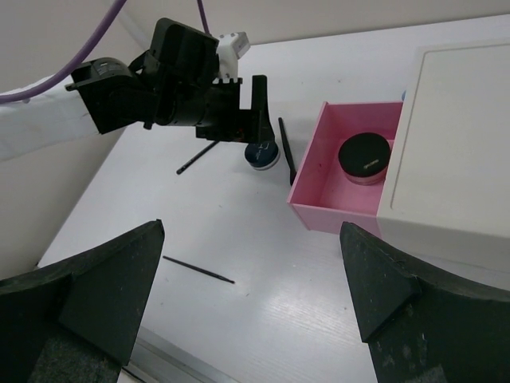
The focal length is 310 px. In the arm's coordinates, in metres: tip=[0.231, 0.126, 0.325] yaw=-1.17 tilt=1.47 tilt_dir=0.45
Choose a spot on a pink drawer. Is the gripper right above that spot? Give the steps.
Pink drawer: pixel (331, 217)
Spot straight below the gripper: (363, 333)
Gap right in the image ~ 0.003 m
Gap up in the image ~ 0.097 m
Image right, in the arm's axes = (cos(yaw), sin(yaw)) = (cos(-1.17), sin(-1.17)) = (0.390, -0.921)
Image up, in the arm's axes = (-sin(yaw), cos(yaw)) = (0.921, 0.390)
Move = gap right * image right + gap up * image up = 0.003 * (0.390, -0.921) + 0.097 * (0.921, 0.390) = (0.091, 0.035) m
New position = tip + move = (0.231, 0.126) + (0.091, 0.035) = (0.322, 0.161) m
Distance to move = sqrt(0.091**2 + 0.035**2) = 0.097 m
Lined up (within 0.02 m)? 0.097 >= 0.02, so no
